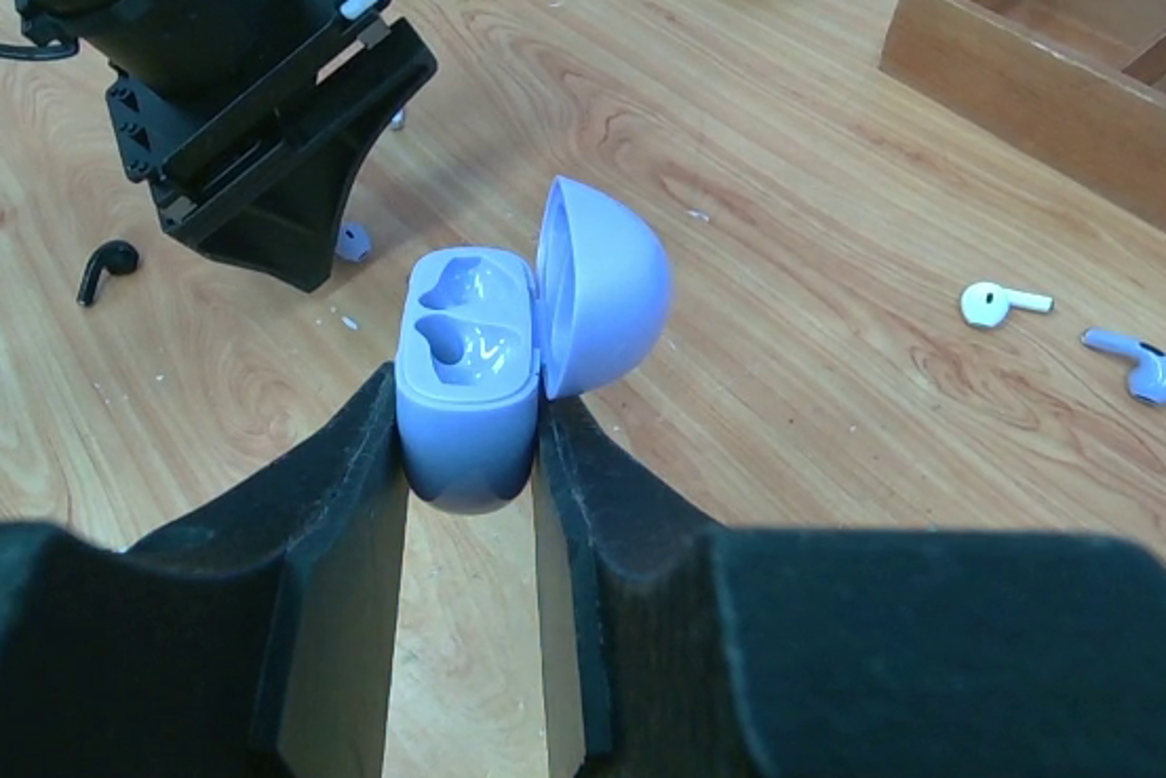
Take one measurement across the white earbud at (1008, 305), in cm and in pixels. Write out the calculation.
Actual size ≈ 3.3 cm
Edges: (960, 305), (1051, 305)
Apparent size = 1051 − 960 = 91 px
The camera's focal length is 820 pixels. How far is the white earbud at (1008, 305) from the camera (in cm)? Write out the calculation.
Distance = focal length × actual size ÷ apparent size = 820 × 3.3 ÷ 91 = 29.7 cm
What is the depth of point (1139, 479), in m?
0.262
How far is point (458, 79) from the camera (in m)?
0.416
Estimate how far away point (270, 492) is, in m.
0.088
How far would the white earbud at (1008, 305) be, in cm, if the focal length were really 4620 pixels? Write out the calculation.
Distance = focal length × actual size ÷ apparent size = 4620 × 3.3 ÷ 91 = 167.5 cm
